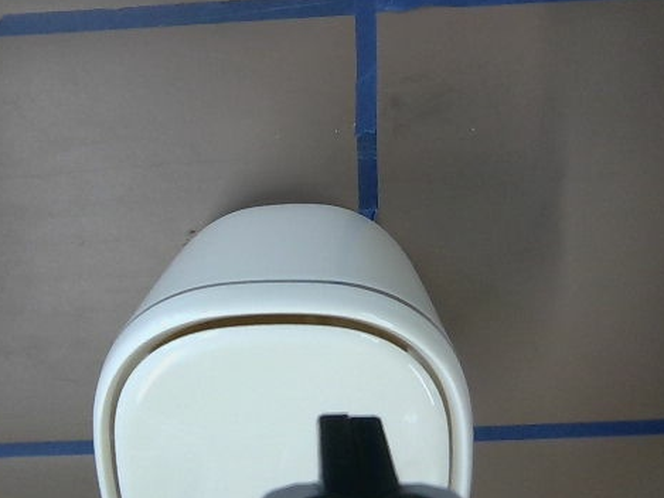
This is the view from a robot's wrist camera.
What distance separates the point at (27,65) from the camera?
31 cm
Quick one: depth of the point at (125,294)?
35 cm
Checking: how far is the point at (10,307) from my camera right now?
35 cm
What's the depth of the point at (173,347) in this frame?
21 cm
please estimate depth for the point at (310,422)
22 cm
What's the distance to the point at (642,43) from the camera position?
31 cm
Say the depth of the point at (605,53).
31 cm
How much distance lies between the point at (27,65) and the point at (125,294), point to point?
13 cm
